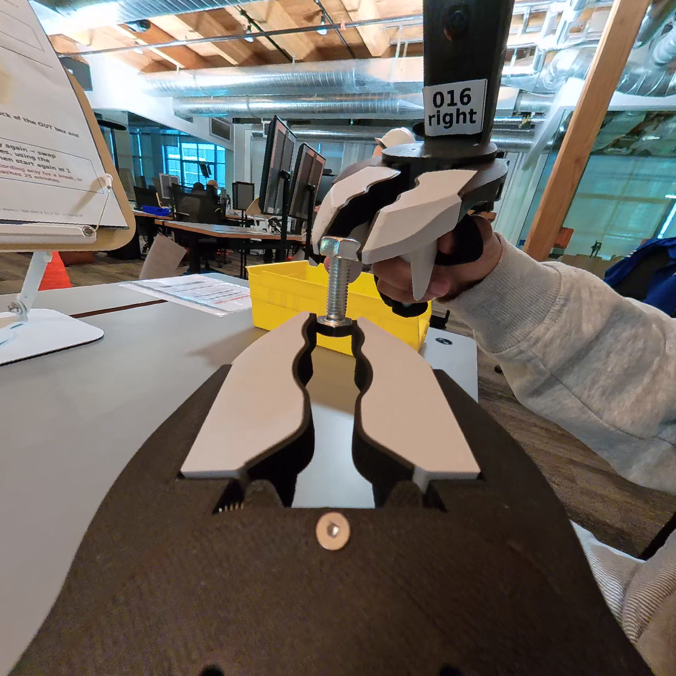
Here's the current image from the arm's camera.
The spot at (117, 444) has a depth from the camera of 0.8 ft.
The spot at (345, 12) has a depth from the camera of 11.9 ft.
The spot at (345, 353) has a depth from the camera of 1.5 ft.
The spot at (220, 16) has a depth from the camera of 13.0 ft.
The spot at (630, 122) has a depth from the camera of 12.5 ft.
